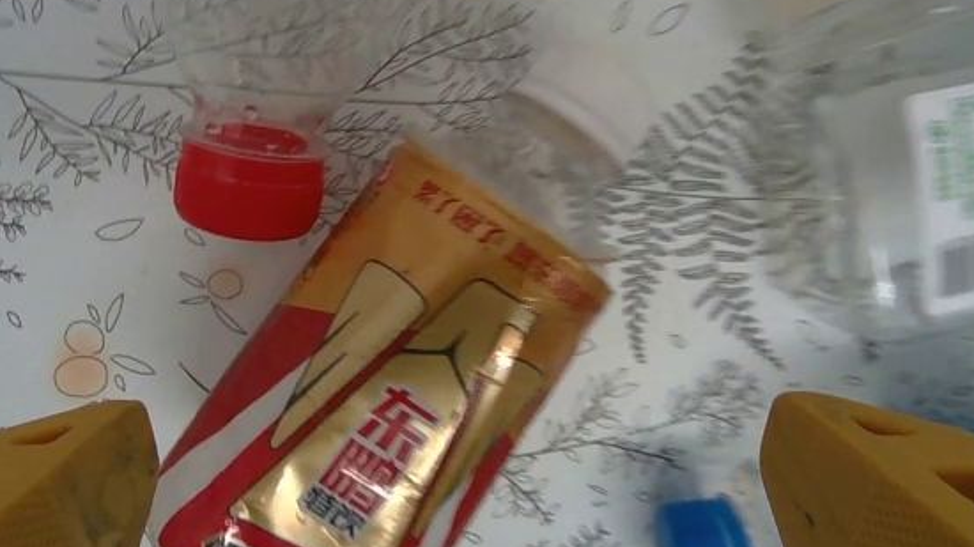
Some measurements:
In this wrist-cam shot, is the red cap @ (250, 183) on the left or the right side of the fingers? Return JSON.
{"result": "left"}
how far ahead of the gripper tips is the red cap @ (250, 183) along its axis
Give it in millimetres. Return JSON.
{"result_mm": 56}
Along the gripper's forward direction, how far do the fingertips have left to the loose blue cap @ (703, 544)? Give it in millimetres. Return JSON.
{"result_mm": 49}
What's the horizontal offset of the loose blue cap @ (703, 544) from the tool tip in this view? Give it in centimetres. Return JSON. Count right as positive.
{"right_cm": 6.3}
